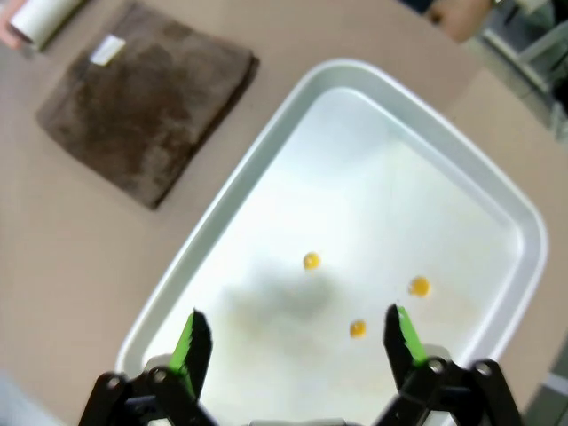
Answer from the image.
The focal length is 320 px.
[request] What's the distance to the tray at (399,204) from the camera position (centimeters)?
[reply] 27.1
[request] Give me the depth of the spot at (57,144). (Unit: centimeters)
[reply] 25.2
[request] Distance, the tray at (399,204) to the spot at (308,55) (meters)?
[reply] 0.159
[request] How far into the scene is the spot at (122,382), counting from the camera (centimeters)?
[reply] 8.5
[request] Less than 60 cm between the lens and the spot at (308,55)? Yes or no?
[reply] Yes.
